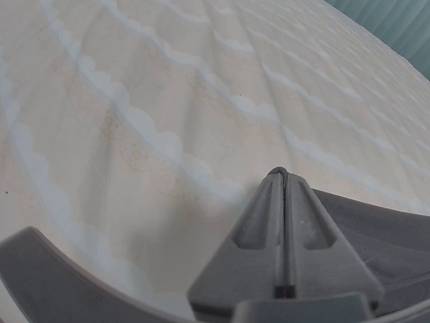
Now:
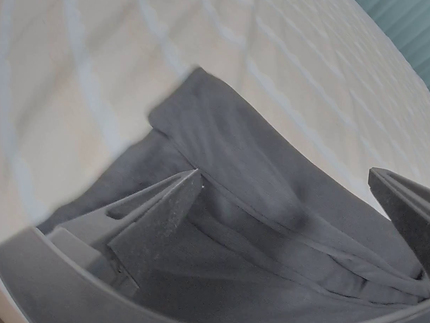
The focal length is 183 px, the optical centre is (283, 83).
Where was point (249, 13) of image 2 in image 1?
[255, 66]
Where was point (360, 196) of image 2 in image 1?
[420, 213]
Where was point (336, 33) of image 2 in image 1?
[330, 46]
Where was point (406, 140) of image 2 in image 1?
[424, 132]
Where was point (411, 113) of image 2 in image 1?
[414, 100]
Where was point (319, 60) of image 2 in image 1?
[337, 91]
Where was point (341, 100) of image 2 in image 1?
[371, 126]
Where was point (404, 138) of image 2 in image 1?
[422, 131]
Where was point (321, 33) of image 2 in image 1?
[322, 55]
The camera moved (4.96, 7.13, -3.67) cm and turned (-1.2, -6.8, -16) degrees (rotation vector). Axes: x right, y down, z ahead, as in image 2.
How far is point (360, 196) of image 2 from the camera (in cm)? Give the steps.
Match in image 1: (420, 213)
Lens distortion: too large to triangulate
Depth ≈ 19.0 cm
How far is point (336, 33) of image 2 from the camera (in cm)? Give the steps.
Match in image 1: (330, 46)
Lens distortion: small
Without the rotation = (330, 46) rotated by (1.2, 6.8, 16) degrees = (363, 59)
Disparity in x = 363 - 336 = 27 px
Pixels from centre = 363 - 283 = 80 px
Depth = (focal length · move right - pixels from centre · move ahead) / disparity = (183 · 4.96 - 80 · (-3.67)) / 27 = (907.68 - (-293.6)) / 27 = 1201.28 / 27 = 44.5 cm
